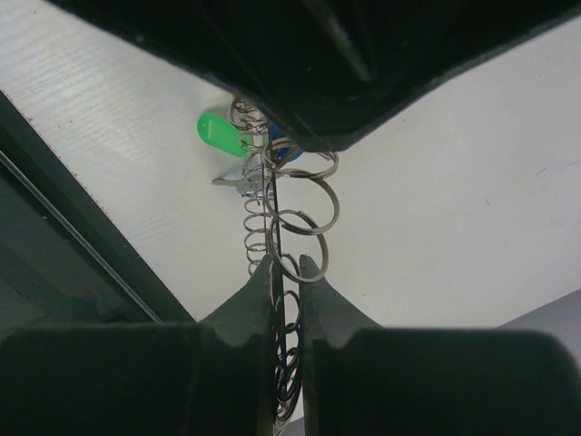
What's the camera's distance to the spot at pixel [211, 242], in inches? 12.7
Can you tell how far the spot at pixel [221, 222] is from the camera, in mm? 313
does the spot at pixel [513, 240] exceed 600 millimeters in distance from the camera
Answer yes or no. no
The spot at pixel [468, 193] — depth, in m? 0.376
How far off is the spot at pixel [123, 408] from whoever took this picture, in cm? 2.9
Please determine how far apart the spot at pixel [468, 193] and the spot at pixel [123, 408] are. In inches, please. 16.0
